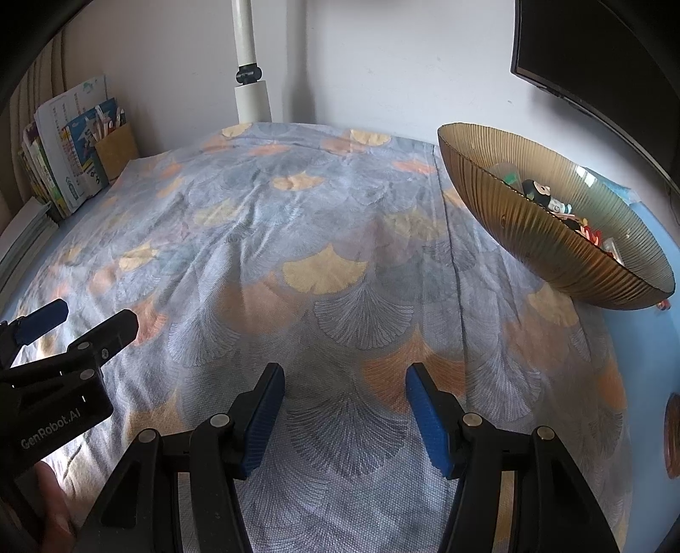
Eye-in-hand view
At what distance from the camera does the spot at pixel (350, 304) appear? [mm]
152
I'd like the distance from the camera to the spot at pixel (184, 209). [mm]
232
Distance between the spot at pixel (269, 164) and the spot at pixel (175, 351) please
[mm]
231
